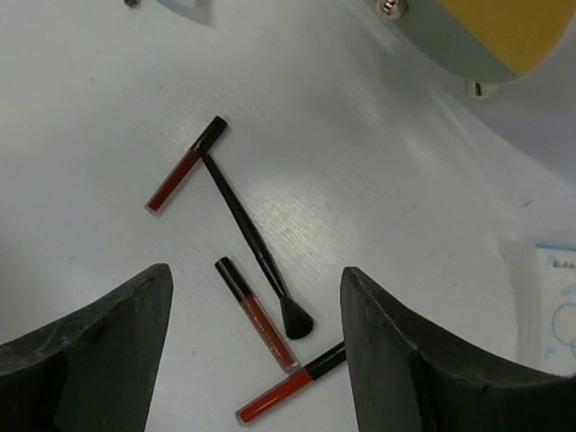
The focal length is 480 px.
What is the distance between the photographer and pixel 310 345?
1.215ft

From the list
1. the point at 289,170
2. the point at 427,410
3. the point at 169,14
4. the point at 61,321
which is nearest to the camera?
the point at 427,410

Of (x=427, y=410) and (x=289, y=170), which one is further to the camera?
(x=289, y=170)

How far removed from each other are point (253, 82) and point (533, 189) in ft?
0.81

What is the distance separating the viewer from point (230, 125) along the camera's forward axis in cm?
42.6

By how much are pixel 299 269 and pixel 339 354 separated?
0.237 feet

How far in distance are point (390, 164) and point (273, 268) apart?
12.6 centimetres

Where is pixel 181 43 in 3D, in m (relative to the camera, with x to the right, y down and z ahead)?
(-0.102, -0.166, 0.457)

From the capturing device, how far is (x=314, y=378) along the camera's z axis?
0.36 m

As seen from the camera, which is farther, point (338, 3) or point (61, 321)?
point (338, 3)

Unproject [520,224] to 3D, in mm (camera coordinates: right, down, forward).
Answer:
(172, 6, 360)

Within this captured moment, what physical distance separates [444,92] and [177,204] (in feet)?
0.80

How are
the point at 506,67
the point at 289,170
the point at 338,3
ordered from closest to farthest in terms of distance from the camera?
1. the point at 506,67
2. the point at 289,170
3. the point at 338,3

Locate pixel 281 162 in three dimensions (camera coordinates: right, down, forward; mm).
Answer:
(-5, -46, 409)

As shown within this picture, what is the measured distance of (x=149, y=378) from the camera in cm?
12.5

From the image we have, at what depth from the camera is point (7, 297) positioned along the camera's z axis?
1.421 ft

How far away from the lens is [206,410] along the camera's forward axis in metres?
0.38

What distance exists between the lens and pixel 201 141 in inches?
16.43

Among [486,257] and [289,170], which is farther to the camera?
[289,170]

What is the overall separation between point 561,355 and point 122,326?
28.9 cm

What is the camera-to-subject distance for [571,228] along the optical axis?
353 millimetres

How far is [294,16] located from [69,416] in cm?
42.4

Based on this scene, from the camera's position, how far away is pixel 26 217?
1.473ft
